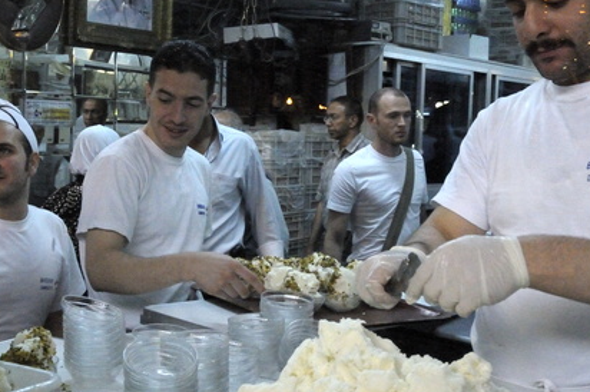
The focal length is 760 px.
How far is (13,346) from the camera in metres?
1.38

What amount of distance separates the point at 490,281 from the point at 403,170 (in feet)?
3.06

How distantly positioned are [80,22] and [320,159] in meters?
0.76

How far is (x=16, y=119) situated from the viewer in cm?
205

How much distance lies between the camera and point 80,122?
2261 millimetres

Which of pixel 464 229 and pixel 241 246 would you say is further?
pixel 241 246

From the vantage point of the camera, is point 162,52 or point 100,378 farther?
point 162,52

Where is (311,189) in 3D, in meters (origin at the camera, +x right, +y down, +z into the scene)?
(0.05, -0.02, 2.36)

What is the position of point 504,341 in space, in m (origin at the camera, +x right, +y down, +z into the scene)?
(0.40, 0.28, 1.47)

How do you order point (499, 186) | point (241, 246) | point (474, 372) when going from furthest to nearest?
point (241, 246)
point (499, 186)
point (474, 372)

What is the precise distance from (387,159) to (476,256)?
0.97m

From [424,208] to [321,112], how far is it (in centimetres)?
38

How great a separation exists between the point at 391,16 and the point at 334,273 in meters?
0.83

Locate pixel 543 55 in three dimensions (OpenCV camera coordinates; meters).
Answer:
(0.42, -0.24, 1.30)

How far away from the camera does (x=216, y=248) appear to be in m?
2.63

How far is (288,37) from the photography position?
2097 mm

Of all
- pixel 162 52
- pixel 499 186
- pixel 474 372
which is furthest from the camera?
pixel 162 52

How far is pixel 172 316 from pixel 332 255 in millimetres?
651

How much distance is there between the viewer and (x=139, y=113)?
240cm

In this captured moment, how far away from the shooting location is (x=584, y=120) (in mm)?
1344

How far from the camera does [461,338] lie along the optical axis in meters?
2.50

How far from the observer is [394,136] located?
2.08 metres
